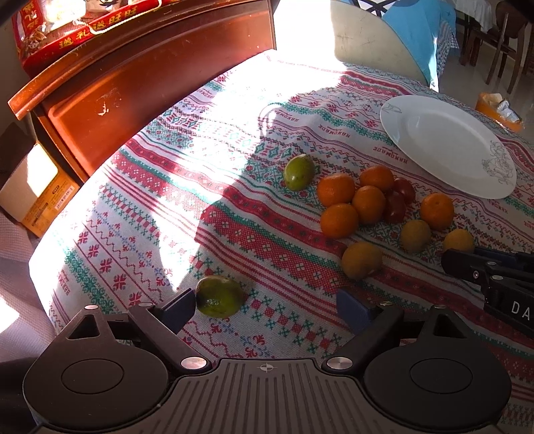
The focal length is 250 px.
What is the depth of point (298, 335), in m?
0.157
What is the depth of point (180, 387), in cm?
5.0
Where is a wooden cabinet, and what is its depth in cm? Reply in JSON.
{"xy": [150, 83], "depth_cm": 27.2}
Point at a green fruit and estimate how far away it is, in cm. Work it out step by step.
Position in the image: (218, 296)
Endpoints: (217, 318), (222, 276)
Size in the image = sqrt((222 - 217)**2 + (318 - 276)**2) = 42 px
True size ~ 2.8 cm
Distance from the camera = focal length * true size / size in the image = 250 * 2.8 / 42 = 16.7 cm
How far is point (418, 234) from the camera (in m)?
0.161
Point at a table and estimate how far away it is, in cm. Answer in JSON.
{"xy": [167, 207], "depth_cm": 22.8}
